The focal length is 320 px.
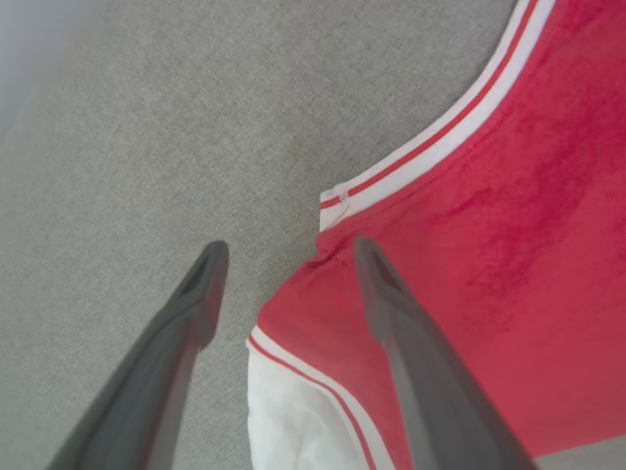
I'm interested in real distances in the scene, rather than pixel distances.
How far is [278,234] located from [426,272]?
81 millimetres

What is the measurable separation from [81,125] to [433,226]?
0.234 metres

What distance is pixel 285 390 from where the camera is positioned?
0.591ft

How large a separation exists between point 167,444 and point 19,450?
0.329 m

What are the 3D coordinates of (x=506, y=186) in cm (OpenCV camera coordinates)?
(9.3, -2.3, 15.3)

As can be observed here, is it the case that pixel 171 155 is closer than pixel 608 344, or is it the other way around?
pixel 608 344

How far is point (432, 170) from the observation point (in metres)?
0.160

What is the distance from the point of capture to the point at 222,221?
0.615ft

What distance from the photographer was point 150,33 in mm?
191

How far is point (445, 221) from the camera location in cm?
16.1

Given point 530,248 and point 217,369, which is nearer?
point 530,248

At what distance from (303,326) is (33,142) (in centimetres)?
23.9

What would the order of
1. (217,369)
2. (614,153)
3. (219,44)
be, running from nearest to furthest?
(614,153)
(219,44)
(217,369)

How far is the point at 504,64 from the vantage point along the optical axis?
14.7 centimetres

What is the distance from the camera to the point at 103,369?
0.221 meters

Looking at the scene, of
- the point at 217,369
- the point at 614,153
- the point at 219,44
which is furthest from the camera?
the point at 217,369

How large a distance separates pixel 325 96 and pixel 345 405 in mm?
166

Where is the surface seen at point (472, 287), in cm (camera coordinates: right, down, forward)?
(7.9, 2.6, 16.0)

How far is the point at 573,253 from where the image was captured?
149mm

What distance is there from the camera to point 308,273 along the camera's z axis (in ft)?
0.560

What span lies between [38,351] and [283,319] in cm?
21.2

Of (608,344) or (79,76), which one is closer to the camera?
(608,344)

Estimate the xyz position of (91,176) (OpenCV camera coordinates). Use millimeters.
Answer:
(-149, -39, 208)
